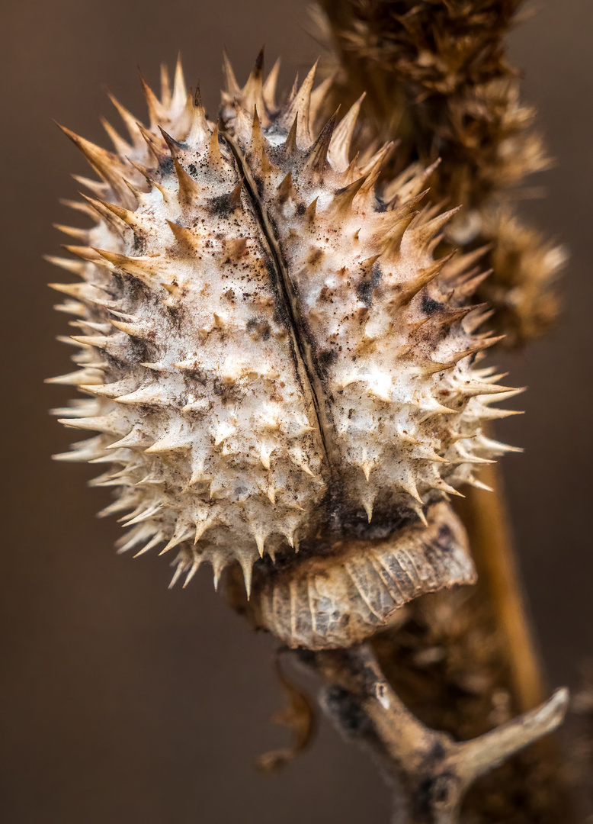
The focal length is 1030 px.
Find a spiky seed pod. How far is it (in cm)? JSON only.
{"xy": [271, 339], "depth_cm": 8.6}
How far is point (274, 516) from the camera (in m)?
0.09
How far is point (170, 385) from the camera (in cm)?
8.7
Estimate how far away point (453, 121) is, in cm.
10.5
